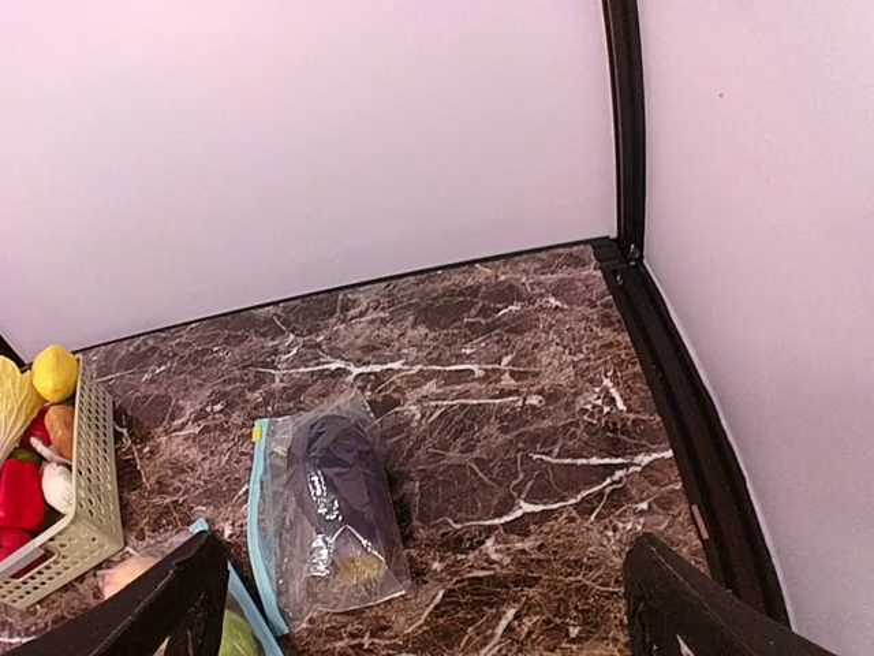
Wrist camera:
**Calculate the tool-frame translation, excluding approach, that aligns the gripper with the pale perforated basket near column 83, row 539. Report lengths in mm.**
Shift 331 millimeters left and 242 millimeters down.

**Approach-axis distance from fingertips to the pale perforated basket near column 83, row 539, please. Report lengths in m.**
Approximately 0.155 meters.

